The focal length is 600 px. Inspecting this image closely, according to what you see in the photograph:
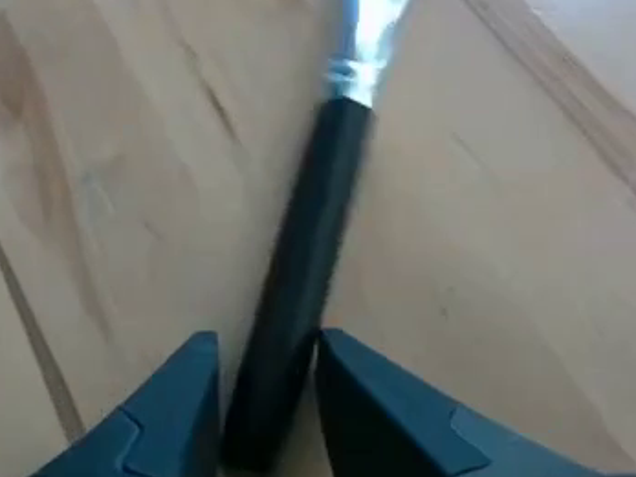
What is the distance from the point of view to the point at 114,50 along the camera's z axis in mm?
134

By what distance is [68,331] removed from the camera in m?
0.110

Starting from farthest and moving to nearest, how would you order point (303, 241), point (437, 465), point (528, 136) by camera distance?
point (528, 136) > point (303, 241) > point (437, 465)

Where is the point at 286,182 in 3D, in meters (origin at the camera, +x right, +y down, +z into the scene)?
(-0.007, -0.012, 0.126)

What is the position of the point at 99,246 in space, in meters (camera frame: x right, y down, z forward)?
(-0.045, 0.002, 0.117)

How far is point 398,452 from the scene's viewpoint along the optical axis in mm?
72

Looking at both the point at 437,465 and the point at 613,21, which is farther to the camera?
the point at 613,21

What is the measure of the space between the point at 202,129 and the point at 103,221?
0.029m

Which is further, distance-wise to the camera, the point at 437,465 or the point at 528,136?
the point at 528,136

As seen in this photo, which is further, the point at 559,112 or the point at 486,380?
the point at 559,112

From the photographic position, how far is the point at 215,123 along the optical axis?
0.129 m

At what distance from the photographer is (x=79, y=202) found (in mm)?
120

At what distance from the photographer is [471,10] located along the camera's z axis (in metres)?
0.146

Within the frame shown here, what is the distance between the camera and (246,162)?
4.99 inches

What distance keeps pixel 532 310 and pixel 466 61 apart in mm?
57

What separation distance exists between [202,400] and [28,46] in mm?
103

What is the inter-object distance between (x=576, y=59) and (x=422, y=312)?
70 mm

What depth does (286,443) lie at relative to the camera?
10.6cm

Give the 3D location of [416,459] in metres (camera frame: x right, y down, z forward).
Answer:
(0.011, 0.025, 0.068)

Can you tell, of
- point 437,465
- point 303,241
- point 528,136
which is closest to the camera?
point 437,465

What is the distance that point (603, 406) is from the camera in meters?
0.116

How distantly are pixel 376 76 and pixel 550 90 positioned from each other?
0.124 feet

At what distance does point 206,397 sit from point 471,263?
2.62 inches
